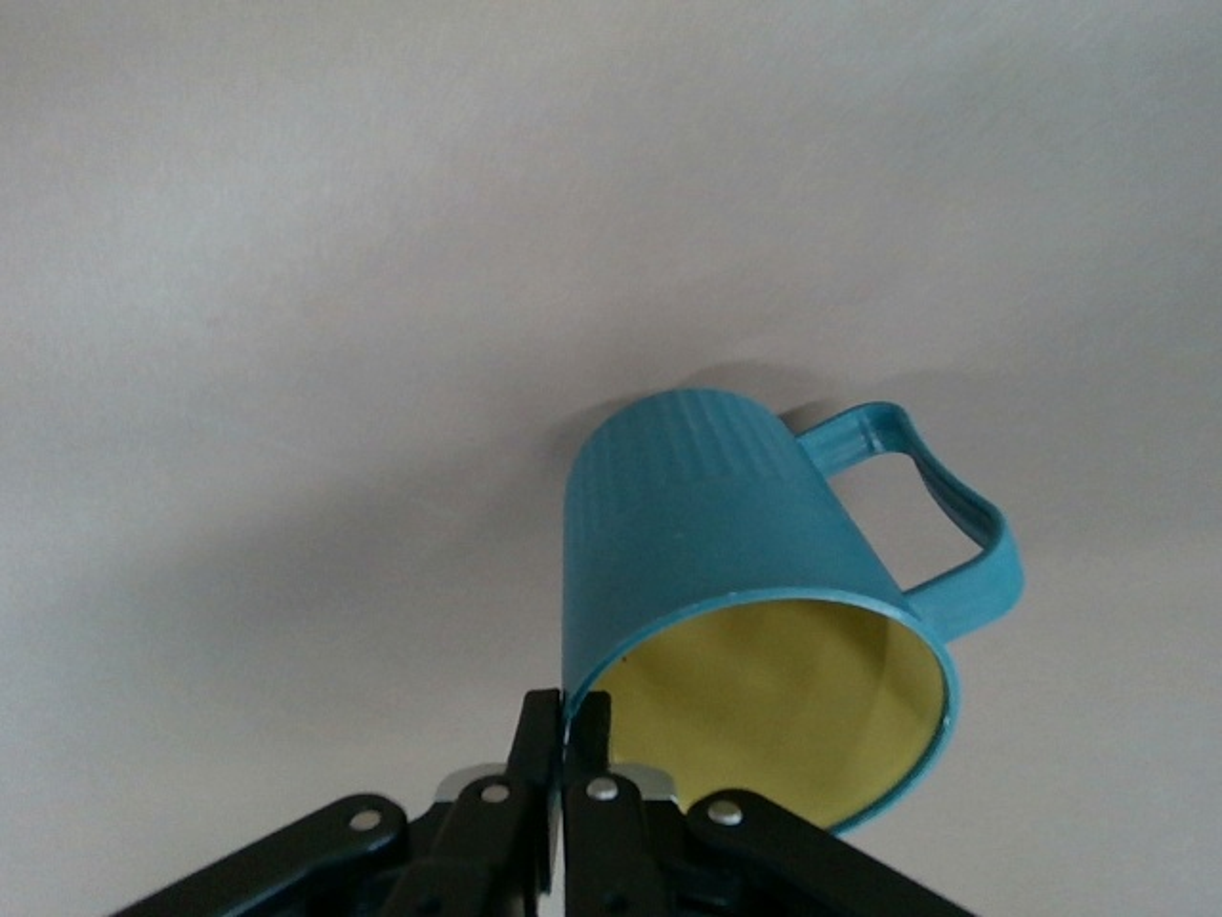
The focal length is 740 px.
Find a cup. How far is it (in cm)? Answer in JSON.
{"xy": [766, 663], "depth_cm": 20.7}
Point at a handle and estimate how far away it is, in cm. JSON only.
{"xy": [974, 593], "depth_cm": 16.6}
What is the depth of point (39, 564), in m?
0.306
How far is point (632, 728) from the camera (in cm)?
19.0
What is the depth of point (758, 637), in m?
0.215
